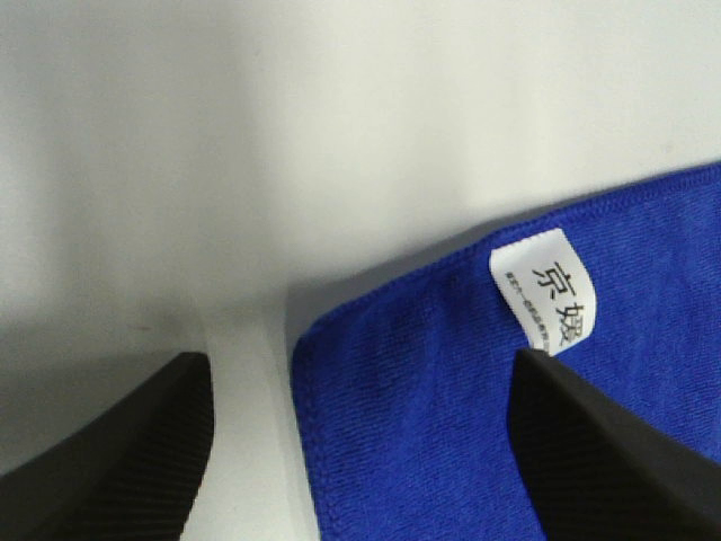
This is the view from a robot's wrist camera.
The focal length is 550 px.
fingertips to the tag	63mm
